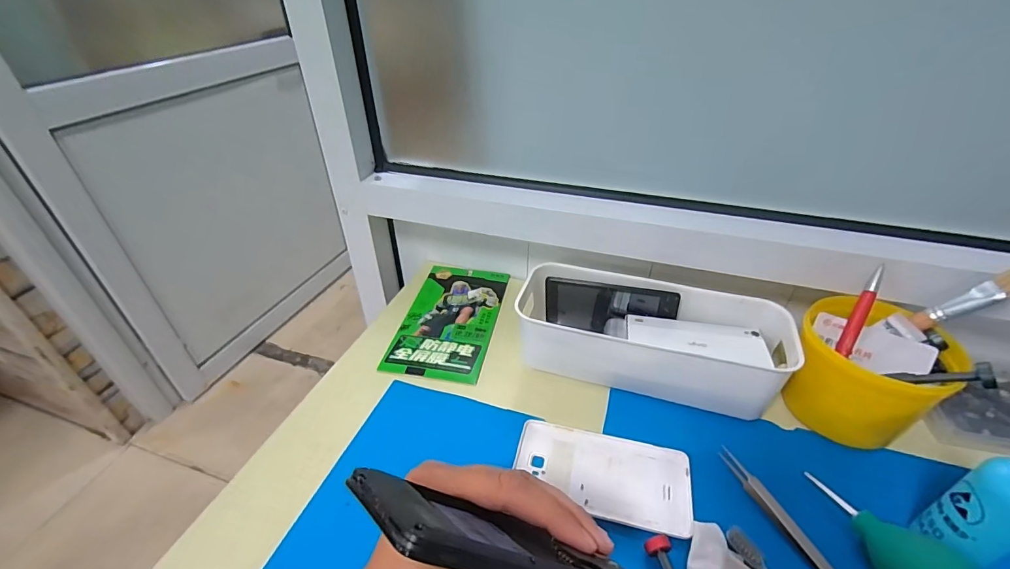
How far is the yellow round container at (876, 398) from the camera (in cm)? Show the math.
Opposite edges: (802, 319), (964, 385)
Actual size ~ 15.4 cm
Apparent size = sqrt((964 - 802)**2 + (385 - 319)**2) = 175 px
Focal length ~ 440 px
Depth = focal length * actual size / apparent size = 440 * 15.4 / 175 = 38.7 cm
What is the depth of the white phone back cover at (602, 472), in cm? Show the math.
Opposite edges: (514, 459), (693, 498)
Actual size ~ 15.2 cm
Apparent size = sqrt((693 - 514)**2 + (498 - 459)**2) = 183 px
Depth = focal length * actual size / apparent size = 440 * 15.2 / 183 = 36.5 cm
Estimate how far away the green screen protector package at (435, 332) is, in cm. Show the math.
Opposite edges: (461, 268), (426, 377)
Actual size ~ 13.6 cm
Apparent size = sqrt((461 - 426)**2 + (377 - 268)**2) = 114 px
Depth = focal length * actual size / apparent size = 440 * 13.6 / 114 = 52.5 cm
